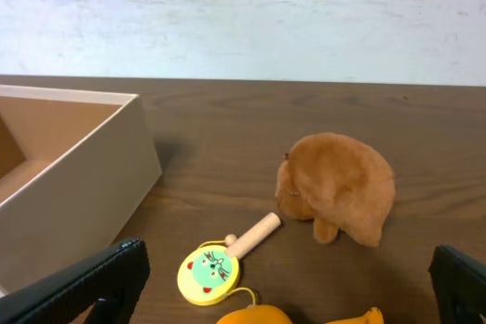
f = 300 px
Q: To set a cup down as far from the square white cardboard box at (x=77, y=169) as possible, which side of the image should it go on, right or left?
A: right
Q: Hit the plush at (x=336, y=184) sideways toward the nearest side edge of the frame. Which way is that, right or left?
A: right
